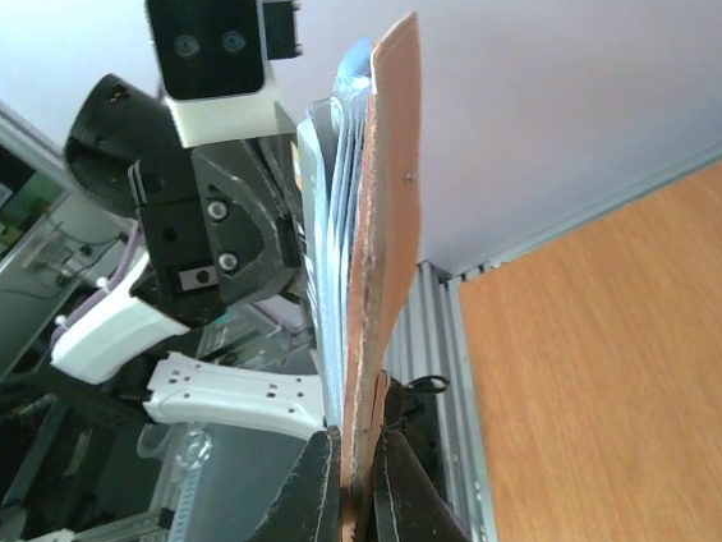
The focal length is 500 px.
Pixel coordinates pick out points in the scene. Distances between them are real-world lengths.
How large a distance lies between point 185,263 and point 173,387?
1.043ft

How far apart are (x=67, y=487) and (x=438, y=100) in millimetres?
3185

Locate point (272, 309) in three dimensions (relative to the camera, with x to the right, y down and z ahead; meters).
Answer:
(-0.158, 0.070, 0.896)

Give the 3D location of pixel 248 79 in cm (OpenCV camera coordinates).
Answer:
(-4.6, -7.8, 20.5)

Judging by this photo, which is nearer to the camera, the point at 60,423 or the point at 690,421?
the point at 690,421

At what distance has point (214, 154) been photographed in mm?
188

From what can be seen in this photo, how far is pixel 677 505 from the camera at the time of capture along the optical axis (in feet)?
1.330

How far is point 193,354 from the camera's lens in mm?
1096

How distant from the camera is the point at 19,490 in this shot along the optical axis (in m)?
2.548

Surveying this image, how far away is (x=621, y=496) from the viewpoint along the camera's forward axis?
43.5 cm

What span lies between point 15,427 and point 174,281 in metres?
3.793

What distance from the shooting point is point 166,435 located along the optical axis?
2.749 ft

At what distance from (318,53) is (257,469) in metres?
0.583

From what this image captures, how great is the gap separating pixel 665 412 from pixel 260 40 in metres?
0.462

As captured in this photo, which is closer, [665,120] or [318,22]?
[318,22]

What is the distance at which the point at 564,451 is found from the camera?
19.26 inches

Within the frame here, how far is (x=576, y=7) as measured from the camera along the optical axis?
53.3 centimetres

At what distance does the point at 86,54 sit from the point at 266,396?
446mm

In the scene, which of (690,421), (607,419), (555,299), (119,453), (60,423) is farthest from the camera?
(60,423)

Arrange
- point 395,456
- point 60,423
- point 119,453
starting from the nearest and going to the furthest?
point 395,456 < point 119,453 < point 60,423

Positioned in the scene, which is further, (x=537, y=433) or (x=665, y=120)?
(x=665, y=120)

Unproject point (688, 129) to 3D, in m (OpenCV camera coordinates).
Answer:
(0.405, -0.175, 0.624)

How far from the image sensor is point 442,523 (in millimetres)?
60
